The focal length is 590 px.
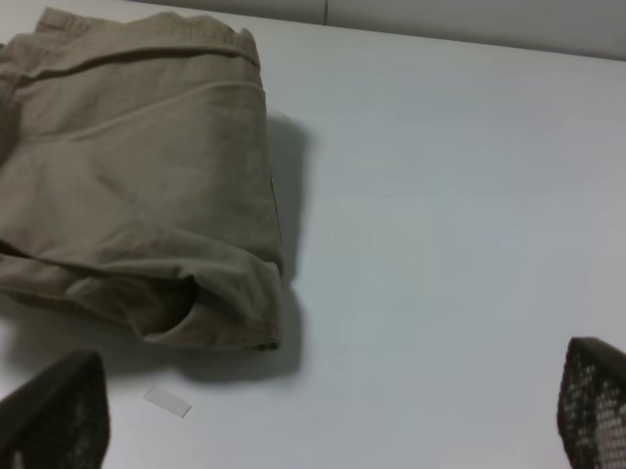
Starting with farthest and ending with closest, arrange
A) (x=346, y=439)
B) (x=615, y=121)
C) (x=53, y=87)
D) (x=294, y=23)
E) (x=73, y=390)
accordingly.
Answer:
(x=294, y=23) → (x=615, y=121) → (x=53, y=87) → (x=346, y=439) → (x=73, y=390)

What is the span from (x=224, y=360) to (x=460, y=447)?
159 millimetres

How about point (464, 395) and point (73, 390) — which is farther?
point (464, 395)

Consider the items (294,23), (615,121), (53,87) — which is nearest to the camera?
(53,87)

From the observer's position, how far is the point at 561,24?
0.621 meters

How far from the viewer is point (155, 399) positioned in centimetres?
37.6

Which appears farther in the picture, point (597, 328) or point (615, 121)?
point (615, 121)

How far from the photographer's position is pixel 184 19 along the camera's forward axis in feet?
1.516

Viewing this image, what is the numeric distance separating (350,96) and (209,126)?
0.199m

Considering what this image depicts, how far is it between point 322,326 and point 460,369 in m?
0.097

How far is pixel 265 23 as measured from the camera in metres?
0.650

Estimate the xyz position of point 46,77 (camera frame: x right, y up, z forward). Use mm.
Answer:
(-194, 118, 437)

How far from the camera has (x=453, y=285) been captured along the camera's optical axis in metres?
0.440

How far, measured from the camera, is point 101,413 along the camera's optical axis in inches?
4.56

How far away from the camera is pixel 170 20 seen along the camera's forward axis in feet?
1.503

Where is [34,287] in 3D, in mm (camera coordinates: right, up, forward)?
(-156, -28, 336)

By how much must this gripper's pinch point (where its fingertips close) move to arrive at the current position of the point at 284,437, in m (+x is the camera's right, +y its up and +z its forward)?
(-0.021, -0.092, 0.245)

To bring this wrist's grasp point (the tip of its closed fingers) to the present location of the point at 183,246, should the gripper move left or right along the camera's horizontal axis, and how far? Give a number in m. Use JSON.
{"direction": "left", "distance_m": 0.081}

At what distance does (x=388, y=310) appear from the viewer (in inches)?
16.73

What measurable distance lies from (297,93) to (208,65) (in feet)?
0.476

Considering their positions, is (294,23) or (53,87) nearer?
(53,87)

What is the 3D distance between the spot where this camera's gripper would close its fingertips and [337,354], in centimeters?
28.6

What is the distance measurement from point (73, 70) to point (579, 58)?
19.69 inches

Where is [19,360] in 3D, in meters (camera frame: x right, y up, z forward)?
(-0.190, -0.079, 0.388)

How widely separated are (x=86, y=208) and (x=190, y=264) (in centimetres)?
7.8

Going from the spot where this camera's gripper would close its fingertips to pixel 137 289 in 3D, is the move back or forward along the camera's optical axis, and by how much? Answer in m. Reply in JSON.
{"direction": "forward", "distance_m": 0.228}

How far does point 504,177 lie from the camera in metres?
0.513
